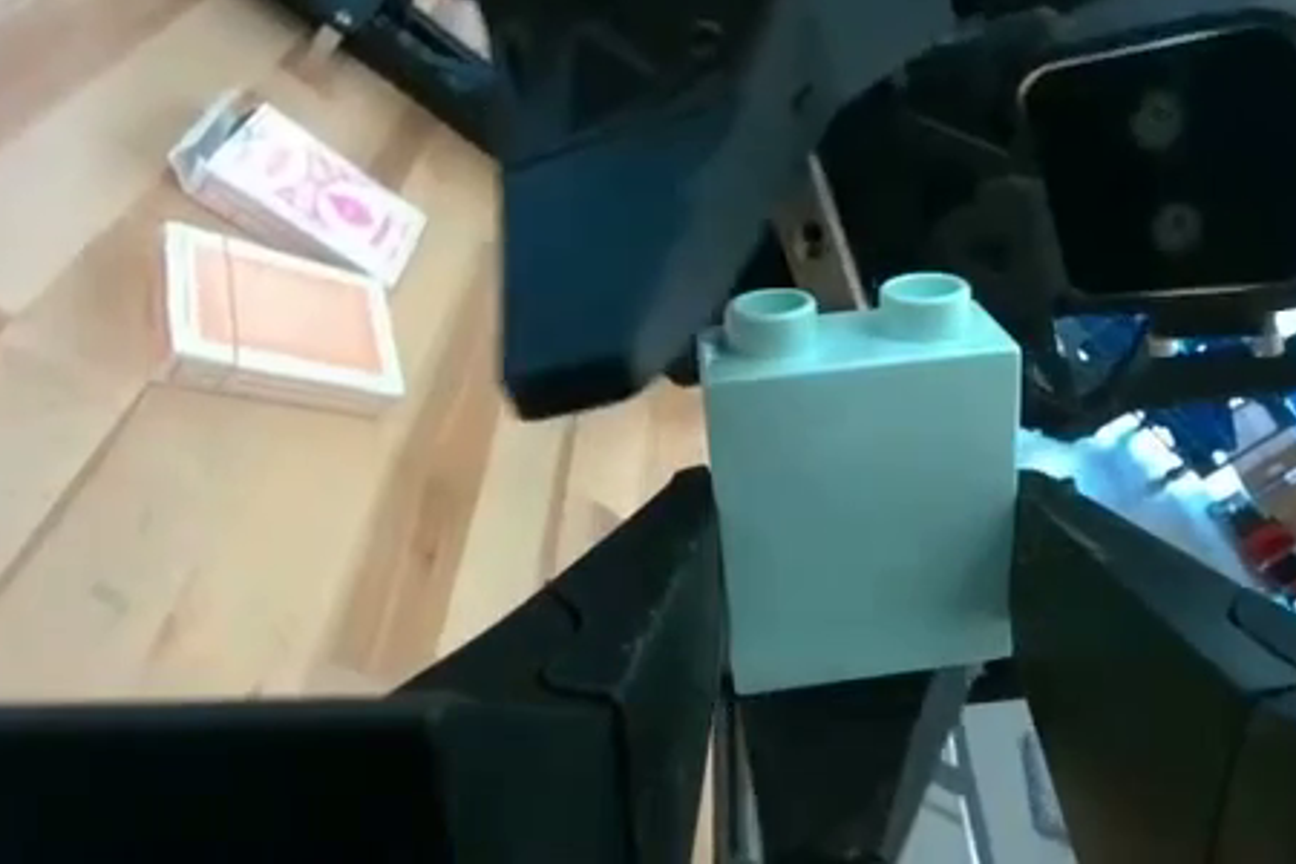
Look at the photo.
**Question:** For a 1.5 centimetres opening, is the light-blue block narrow enough?
**Answer:** No

